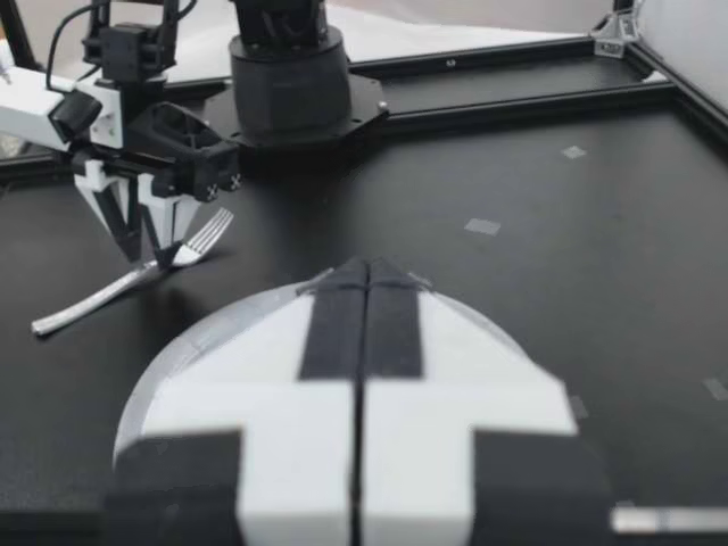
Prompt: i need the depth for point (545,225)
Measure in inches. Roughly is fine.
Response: approximately 24 inches

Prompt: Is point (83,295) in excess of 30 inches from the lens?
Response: no

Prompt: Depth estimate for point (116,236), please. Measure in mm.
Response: approximately 550 millimeters

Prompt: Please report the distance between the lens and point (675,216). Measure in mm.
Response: approximately 606 millimeters

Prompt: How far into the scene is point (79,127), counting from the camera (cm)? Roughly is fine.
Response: approximately 47 centimeters

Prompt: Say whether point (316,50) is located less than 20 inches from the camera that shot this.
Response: no

